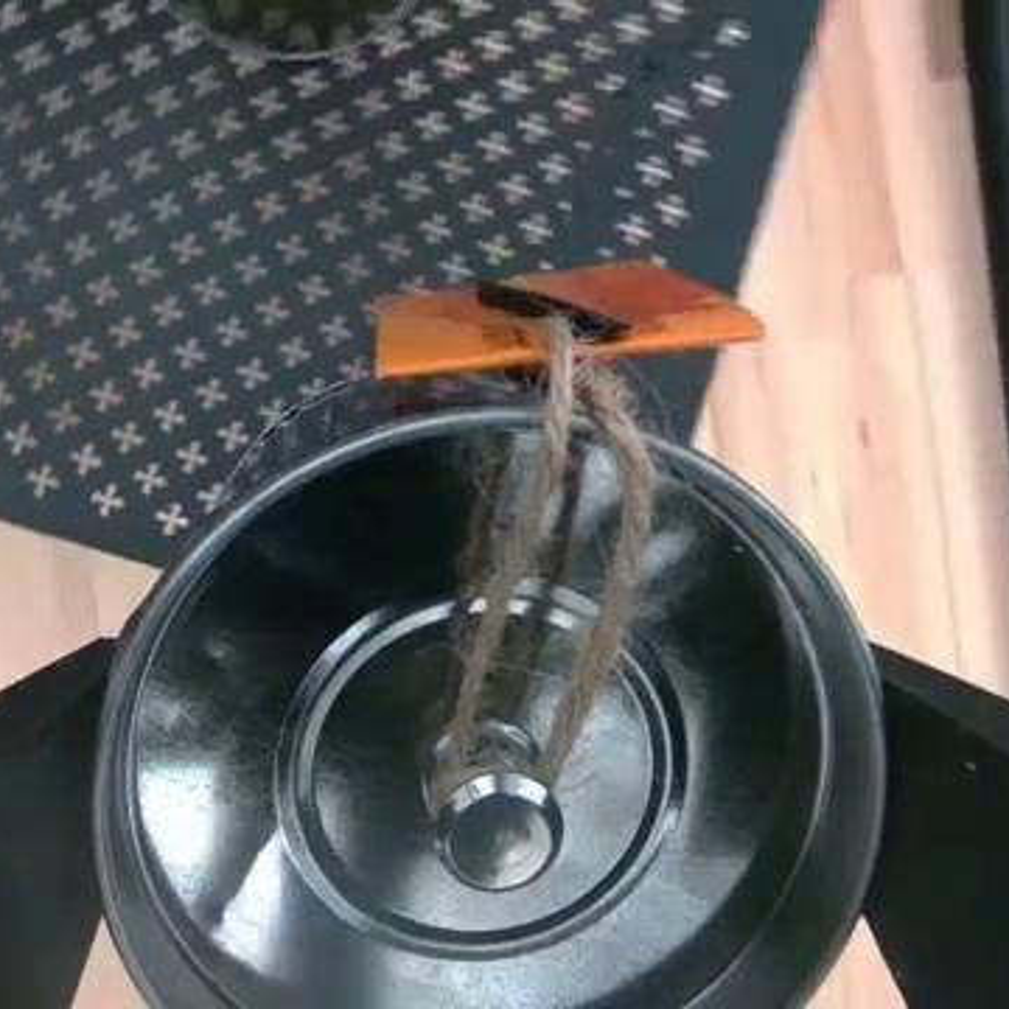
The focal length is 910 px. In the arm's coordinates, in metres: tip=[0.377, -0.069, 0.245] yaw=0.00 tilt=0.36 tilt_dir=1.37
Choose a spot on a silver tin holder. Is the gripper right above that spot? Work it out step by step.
Silver tin holder: pixel (491, 735)
Where the gripper would land: (472, 665)
Gap right in the image ≈ -0.002 m
Gap up in the image ≈ -0.003 m
Image right, in the arm's axes = (cos(yaw), sin(yaw)) = (cos(0.00), sin(0.00)) = (1.000, 0.000)
Image up, in the arm's axes = (-sin(yaw), cos(yaw)) = (0.000, 1.000)
Move = gap right × image right + gap up × image up = -0.002 × (1.000, 0.000) + (-0.003) × (0.000, 1.000) = (-0.002, -0.003) m
New position = tip + move = (0.377, -0.069) + (-0.002, -0.003) = (0.375, -0.072) m
Length of the move = √((-0.002)² + (-0.003)²) = 0.004 m
Lined up (within 0.02 m)? 0.004 < 0.02, so yes
